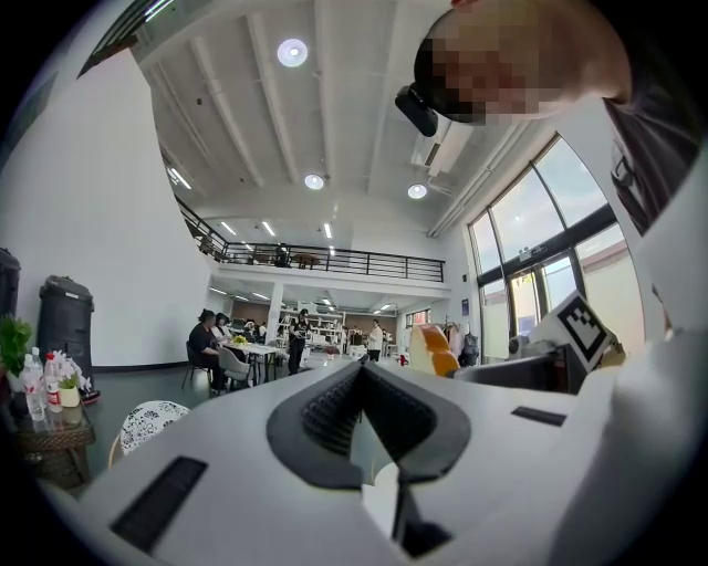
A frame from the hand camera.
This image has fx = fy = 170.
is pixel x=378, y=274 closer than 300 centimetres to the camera Nope.
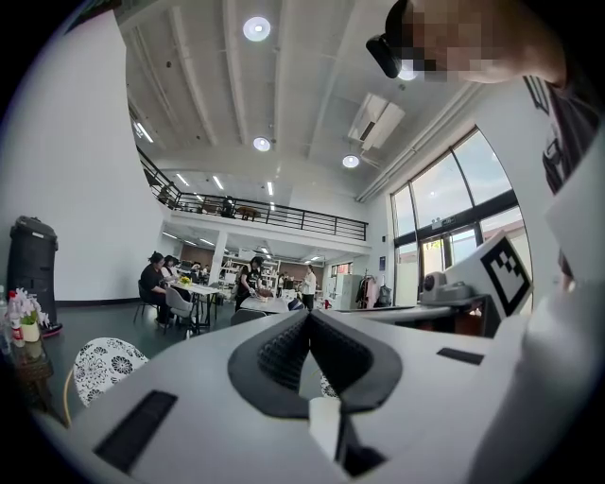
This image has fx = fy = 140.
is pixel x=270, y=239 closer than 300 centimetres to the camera Nope.
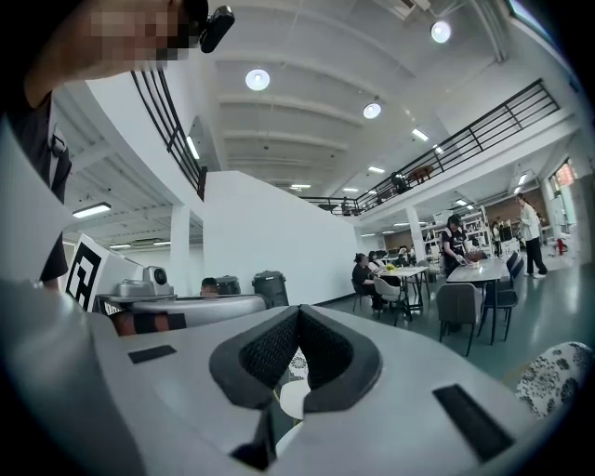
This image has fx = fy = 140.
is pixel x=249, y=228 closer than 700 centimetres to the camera Yep.
